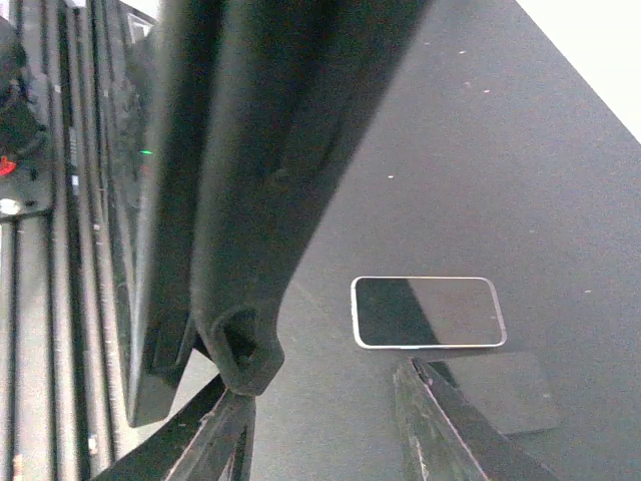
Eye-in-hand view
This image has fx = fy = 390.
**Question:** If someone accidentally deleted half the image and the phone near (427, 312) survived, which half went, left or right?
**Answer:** Left.

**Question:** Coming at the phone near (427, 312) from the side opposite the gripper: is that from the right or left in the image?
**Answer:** Right.

